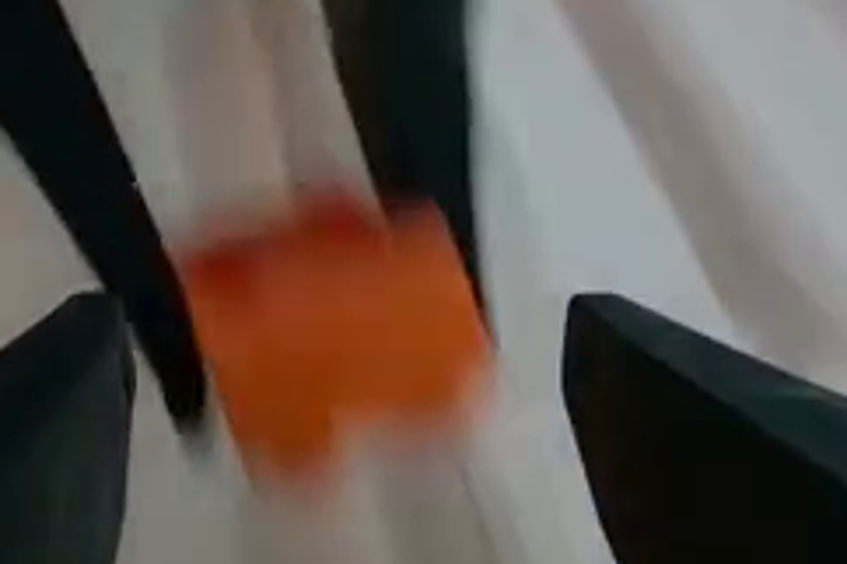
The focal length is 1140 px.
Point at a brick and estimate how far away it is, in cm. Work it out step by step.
Position in the image: (327, 324)
Opposite edges: (215, 371), (465, 280)
Size in pixels = √((465 − 215)² + (371 − 280)²) = 266 px
Actual size ≈ 3.2 cm
Distance from the camera = focal length × actual size ÷ size in pixels = 1140 × 3.2 ÷ 266 = 13.7 cm
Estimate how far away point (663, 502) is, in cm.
9.1
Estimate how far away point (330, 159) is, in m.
0.43
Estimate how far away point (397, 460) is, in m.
0.35
